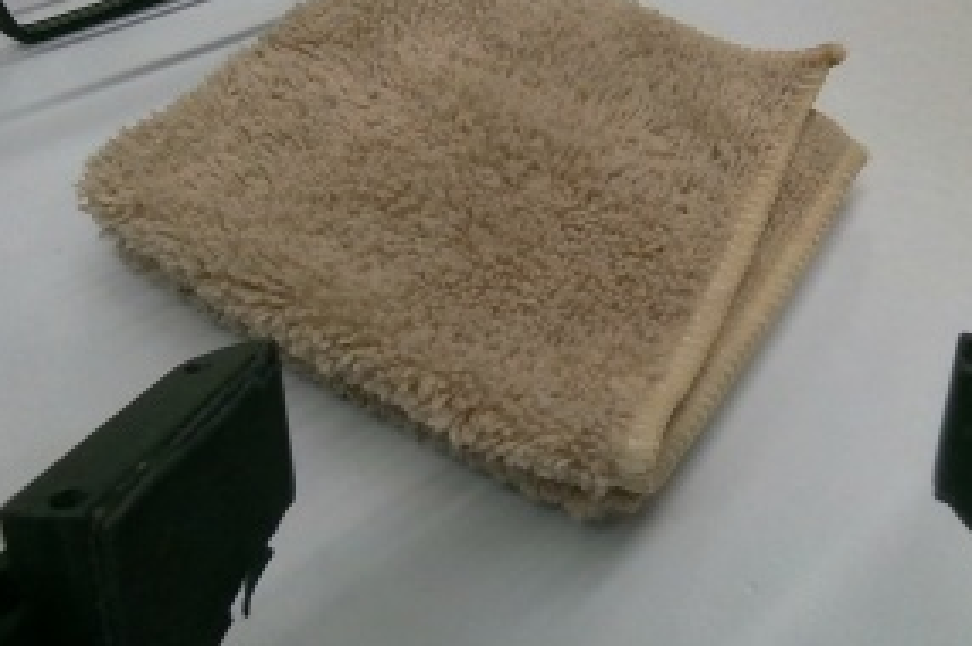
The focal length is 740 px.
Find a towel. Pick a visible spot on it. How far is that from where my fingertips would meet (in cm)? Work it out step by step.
Where the fingertips would meet: at (600, 375), depth ≈ 11.4 cm
Towel: at (497, 205), depth ≈ 15.1 cm
Forward = object depth − fingertip depth = 15.1 − 11.4 = 3.7 cm
Right of the fingertips ≈ -1.8 cm
Down from the fingertips ≈ -3.2 cm
Straight-line distance = √(forward² + right² + down²) = √(3.7² + (-1.8)² + (-3.2)²) = 5.2 cm
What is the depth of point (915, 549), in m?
0.137
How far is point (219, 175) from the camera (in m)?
0.149
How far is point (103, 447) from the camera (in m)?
0.066
